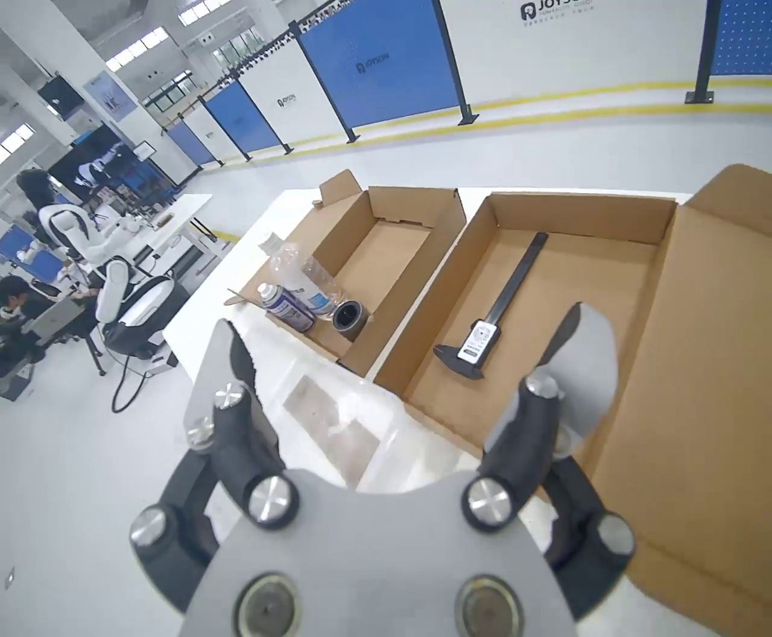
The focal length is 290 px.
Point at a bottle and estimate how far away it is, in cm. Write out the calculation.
Pixel: (301, 275)
Endpoints: (287, 289), (313, 258)
Size in pixels = sqrt((313 - 287)^2 + (289 - 258)^2) = 40 px
True size ≈ 6.2 cm
Distance from the camera = focal length * true size / size in pixels = 290 * 6.2 / 40 = 45.0 cm
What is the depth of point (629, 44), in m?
1.433
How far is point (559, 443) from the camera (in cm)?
7.9
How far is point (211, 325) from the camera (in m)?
0.707
